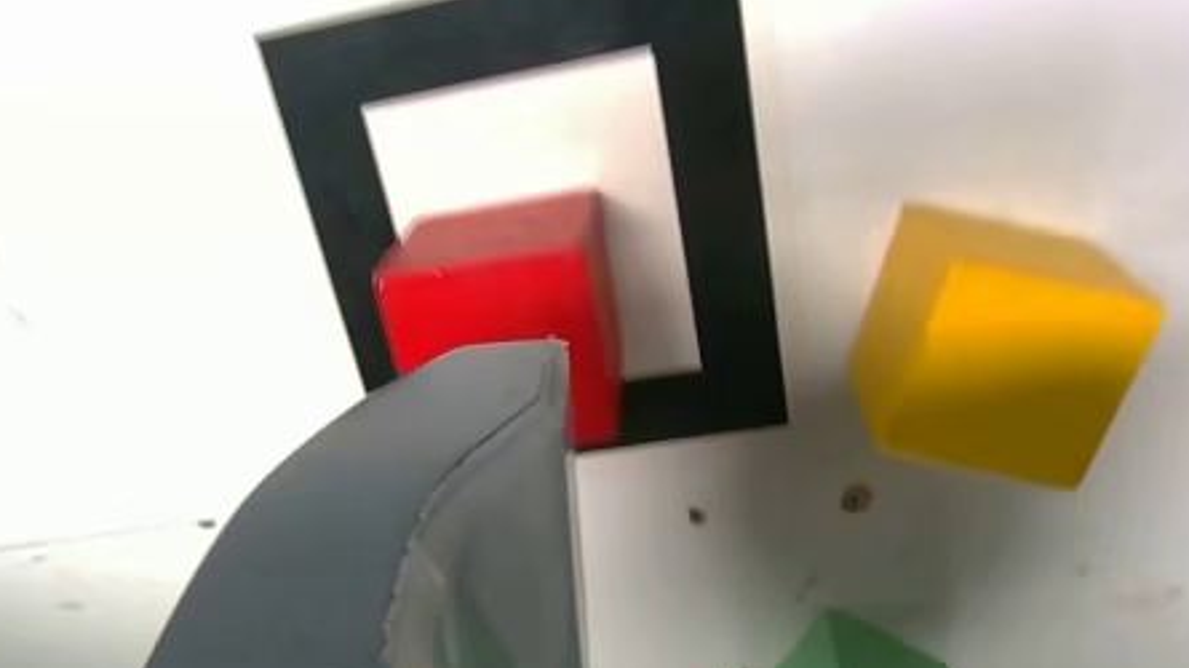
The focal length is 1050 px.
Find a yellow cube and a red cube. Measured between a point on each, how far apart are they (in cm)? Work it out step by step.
Yellow cube: at (1008, 335), depth ~ 18.9 cm
Red cube: at (503, 273), depth ~ 19.1 cm
Difference across the image ~ 9.2 cm
Depth difference = 19.1 - 18.9 = 0.2 cm
Total distance = sqrt(difference across the image**2 + depth difference**2) = sqrt(9.2**2 + 0.2**2) = 9.2 cm
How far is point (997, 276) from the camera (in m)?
0.184
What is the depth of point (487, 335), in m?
0.197
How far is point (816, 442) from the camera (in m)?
0.247
